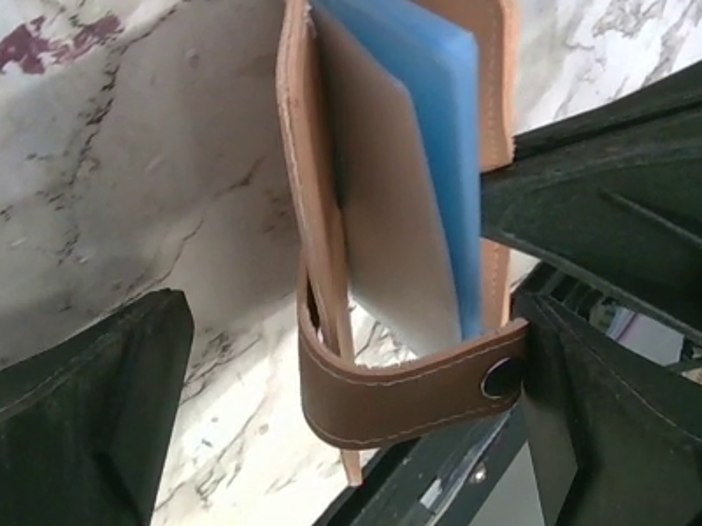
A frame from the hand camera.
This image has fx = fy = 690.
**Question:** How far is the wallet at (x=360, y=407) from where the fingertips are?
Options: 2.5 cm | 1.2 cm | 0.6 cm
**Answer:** 2.5 cm

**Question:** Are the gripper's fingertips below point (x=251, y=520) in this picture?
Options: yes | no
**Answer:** no

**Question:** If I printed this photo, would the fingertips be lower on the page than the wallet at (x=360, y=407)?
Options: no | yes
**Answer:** no

